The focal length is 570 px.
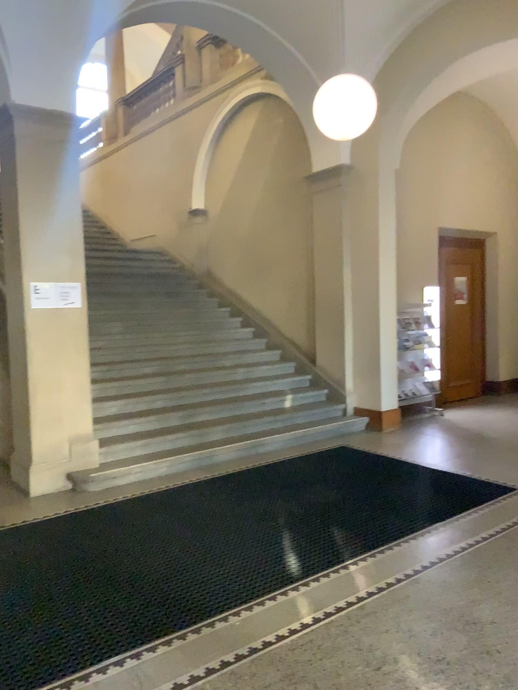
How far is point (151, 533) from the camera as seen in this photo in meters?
3.96

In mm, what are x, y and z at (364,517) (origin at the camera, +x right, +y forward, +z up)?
(768, 4145, -1301)

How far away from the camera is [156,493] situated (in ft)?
16.0

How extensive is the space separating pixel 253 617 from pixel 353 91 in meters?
3.83

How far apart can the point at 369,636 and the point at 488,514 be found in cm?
181

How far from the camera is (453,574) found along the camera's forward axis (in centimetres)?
327

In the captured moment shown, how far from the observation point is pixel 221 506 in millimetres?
4473

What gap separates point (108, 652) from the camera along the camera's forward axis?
2.60m

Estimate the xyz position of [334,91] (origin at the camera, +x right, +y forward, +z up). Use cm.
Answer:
(61, 455, 195)

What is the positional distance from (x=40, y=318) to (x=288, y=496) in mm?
2601

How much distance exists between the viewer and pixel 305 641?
105 inches

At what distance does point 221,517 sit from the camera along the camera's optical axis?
4.24 meters

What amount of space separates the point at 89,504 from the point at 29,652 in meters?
2.03

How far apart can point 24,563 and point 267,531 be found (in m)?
1.56

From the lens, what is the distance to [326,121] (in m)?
4.61

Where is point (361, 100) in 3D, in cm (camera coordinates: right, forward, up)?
(82, 457, 189)

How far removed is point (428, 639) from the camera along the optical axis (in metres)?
2.66
